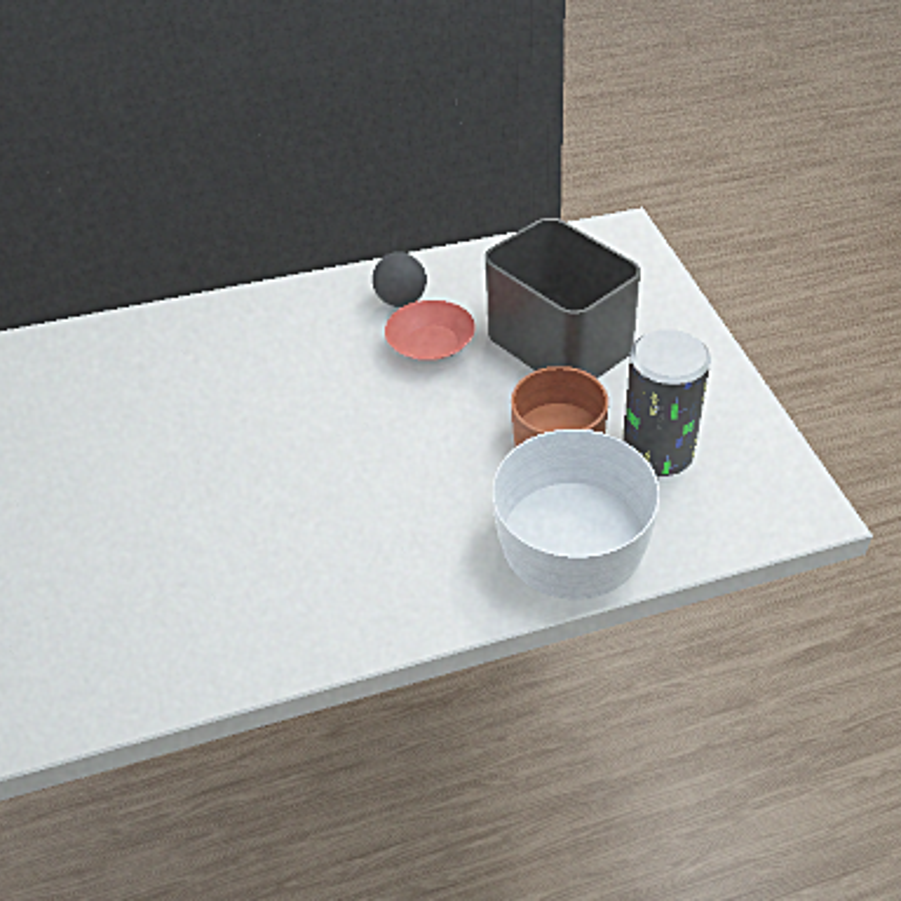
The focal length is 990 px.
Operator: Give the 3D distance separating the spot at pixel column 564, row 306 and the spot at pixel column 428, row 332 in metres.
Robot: 0.146 metres
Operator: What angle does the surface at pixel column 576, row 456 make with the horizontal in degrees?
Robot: 85°
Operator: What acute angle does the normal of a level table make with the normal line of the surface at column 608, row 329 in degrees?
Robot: 90°
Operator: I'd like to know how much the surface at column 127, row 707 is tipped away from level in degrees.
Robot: 0°
